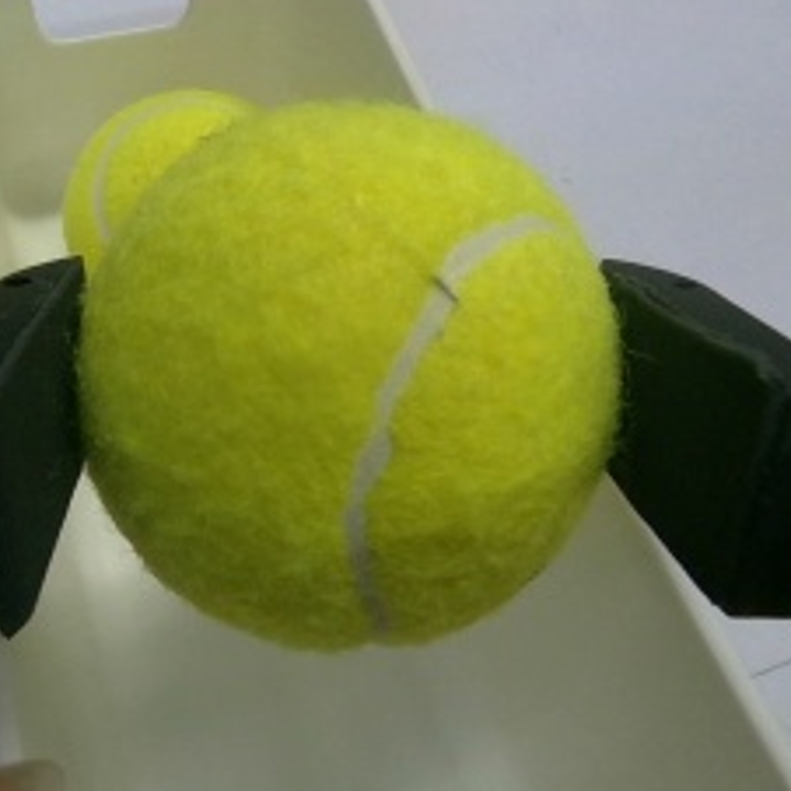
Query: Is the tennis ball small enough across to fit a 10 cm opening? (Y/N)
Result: Y
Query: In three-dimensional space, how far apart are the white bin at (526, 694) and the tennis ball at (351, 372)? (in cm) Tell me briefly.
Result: Close to 12.5 cm.
